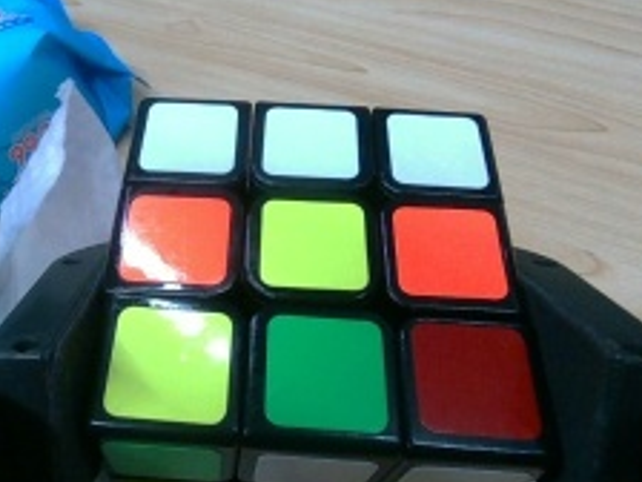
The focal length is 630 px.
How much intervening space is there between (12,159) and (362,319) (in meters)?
0.200

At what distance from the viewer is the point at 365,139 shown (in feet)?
0.284

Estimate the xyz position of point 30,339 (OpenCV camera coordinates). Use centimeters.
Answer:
(-2.9, 1.0, 5.8)

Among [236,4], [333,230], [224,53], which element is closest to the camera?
[333,230]

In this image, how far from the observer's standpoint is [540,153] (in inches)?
9.59

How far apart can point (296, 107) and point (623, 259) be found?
0.159 meters

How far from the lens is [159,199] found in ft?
0.255

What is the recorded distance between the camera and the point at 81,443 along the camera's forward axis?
0.065 metres

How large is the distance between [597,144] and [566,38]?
6.7cm

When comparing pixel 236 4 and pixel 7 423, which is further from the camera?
pixel 236 4

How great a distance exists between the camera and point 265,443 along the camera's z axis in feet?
0.208

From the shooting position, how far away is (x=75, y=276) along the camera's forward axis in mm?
73

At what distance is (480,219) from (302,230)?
0.022 m

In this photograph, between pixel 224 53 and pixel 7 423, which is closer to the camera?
pixel 7 423

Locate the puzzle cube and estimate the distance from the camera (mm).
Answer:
(316, 296), 72 mm

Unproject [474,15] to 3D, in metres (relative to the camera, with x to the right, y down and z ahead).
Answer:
(0.069, -0.104, 0.302)

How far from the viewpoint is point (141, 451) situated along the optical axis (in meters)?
0.065

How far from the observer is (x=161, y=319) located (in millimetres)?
68
